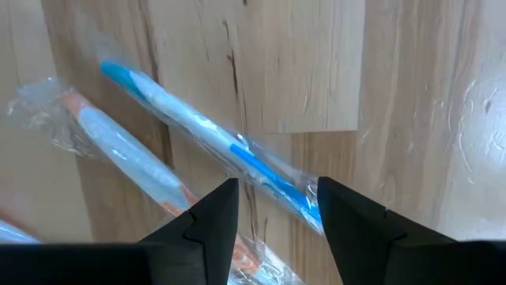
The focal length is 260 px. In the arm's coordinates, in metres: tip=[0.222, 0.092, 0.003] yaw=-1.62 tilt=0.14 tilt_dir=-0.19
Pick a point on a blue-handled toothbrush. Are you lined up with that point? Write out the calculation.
Blue-handled toothbrush: pixel (198, 123)
Going straight down, the gripper lands at: (279, 174)
Gap right in the picture ≈ -0.038 m
Gap up in the picture ≈ 0.025 m
Picture right, in the arm's axes = (cos(yaw), sin(yaw)) = (cos(-1.62), sin(-1.62)) = (-0.049, -0.999)
Picture up, in the arm's axes = (-sin(yaw), cos(yaw)) = (0.999, -0.049)
Move = gap right * picture right + gap up * picture up = -0.038 * (-0.049, -0.999) + 0.025 * (0.999, -0.049) = (0.027, 0.037) m
Target = tip + move = (0.222, 0.092) + (0.027, 0.037) = (0.249, 0.129) m
Length of the move = sqrt(0.027^2 + 0.037^2) = 0.046 m
Lined up (within 0.02 m)? 0.046 >= 0.02, so no
